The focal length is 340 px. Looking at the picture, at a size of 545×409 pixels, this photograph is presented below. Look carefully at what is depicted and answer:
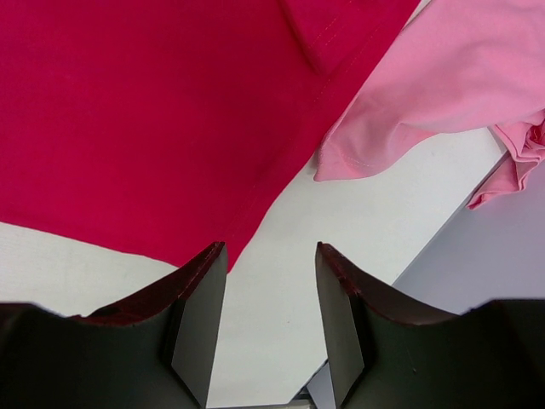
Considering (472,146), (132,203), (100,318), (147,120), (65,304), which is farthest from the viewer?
(472,146)

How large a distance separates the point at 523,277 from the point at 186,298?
14.98 inches

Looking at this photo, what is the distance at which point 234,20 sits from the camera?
0.171 metres

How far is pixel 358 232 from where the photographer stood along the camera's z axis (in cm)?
30.1

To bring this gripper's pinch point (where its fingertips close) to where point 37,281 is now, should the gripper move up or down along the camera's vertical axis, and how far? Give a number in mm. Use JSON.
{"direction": "down", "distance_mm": 29}

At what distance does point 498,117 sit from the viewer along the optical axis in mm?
225

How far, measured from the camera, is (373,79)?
218mm

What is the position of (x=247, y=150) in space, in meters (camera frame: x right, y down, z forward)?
(-0.014, -0.034, 0.214)

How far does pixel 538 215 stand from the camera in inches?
13.50

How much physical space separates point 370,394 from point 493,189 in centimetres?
36.0

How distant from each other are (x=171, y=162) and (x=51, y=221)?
3.04 inches

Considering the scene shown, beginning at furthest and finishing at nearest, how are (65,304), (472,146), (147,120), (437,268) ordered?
1. (437,268)
2. (472,146)
3. (65,304)
4. (147,120)

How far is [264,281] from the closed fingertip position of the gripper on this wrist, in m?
0.149

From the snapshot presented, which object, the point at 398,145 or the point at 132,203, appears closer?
the point at 132,203

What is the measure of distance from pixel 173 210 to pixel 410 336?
191 millimetres

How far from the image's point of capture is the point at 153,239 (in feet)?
0.737

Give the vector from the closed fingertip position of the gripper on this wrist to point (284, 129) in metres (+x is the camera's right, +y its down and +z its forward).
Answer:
(0.010, -0.067, 0.065)

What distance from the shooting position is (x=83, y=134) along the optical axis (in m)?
0.175

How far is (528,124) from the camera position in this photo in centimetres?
29.8

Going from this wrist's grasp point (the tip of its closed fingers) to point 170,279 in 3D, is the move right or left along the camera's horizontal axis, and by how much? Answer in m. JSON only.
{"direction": "left", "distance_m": 0.029}

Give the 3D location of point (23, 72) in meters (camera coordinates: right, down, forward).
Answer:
(-0.112, -0.060, 0.151)

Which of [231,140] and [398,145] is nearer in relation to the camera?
[231,140]

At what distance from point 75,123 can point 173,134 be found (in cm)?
5.0

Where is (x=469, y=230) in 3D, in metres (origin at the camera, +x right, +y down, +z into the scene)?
(0.235, 0.032, 0.390)

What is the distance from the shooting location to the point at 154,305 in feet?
0.259

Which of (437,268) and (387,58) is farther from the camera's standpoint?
(437,268)

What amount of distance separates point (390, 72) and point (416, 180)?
111 mm
